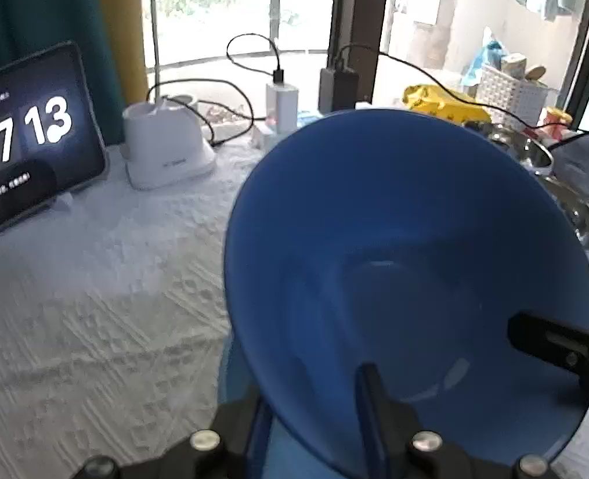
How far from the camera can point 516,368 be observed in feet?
0.458

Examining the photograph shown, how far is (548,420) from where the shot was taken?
9.8 centimetres

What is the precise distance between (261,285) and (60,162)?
0.336m

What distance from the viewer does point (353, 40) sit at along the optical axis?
52.8cm

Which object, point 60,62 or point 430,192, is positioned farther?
point 60,62

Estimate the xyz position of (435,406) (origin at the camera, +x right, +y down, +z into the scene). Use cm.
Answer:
(6.9, 8.0, 15.0)

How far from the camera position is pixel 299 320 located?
0.149 metres

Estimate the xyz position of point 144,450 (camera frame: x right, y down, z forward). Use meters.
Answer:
(-0.089, 0.117, 0.165)

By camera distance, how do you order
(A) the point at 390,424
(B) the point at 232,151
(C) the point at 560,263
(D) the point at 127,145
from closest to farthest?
(A) the point at 390,424
(C) the point at 560,263
(D) the point at 127,145
(B) the point at 232,151

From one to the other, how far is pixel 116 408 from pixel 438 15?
8.036 feet

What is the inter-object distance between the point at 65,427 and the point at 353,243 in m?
0.210

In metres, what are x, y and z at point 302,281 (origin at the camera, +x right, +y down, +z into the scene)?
(0.003, 0.018, 0.157)

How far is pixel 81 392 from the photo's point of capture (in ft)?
0.613

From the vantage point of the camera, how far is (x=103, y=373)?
20.0 cm

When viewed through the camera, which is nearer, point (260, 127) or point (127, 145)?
point (127, 145)

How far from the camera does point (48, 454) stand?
150 millimetres

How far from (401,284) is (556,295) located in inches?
3.37

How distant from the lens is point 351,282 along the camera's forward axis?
18.3 centimetres

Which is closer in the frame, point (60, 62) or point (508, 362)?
point (508, 362)

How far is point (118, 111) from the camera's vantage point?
39.1 centimetres

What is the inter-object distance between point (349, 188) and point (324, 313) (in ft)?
0.205

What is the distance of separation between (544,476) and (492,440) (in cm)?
7.0

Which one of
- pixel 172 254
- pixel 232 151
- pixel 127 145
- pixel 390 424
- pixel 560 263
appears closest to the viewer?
pixel 390 424
